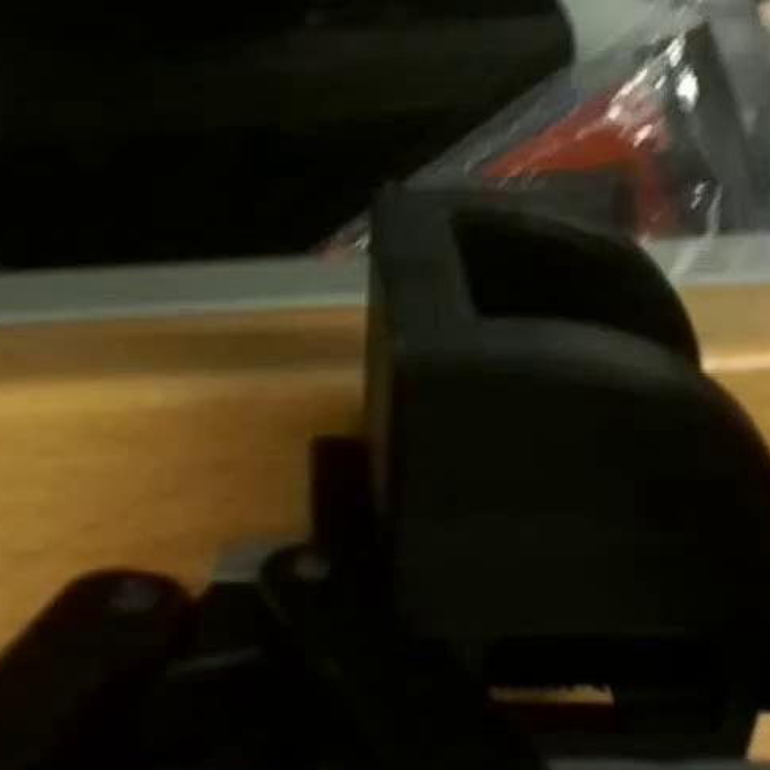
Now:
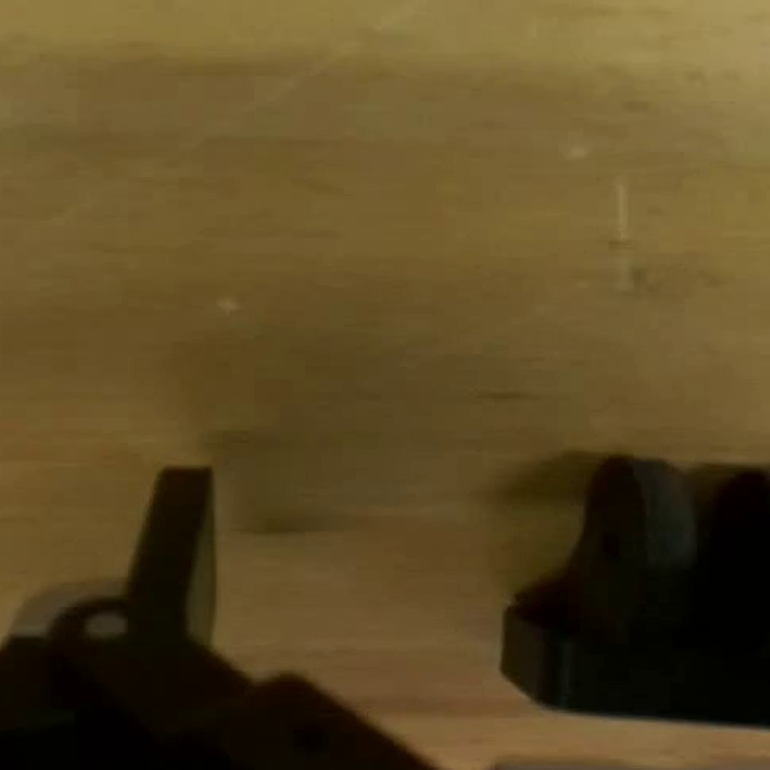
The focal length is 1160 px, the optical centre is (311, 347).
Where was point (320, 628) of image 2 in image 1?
out of view
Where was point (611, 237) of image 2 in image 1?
out of view
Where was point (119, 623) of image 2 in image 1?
on the gripper
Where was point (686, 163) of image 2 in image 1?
out of view
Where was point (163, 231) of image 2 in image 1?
out of view
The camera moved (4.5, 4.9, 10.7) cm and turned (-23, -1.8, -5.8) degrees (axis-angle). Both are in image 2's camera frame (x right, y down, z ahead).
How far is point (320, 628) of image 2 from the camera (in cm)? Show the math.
In image 1: out of view, so can't triangulate
Depth ≈ 18.7 cm
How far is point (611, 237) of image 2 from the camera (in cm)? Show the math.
In image 1: out of view, so can't triangulate
Depth ≈ 13.7 cm
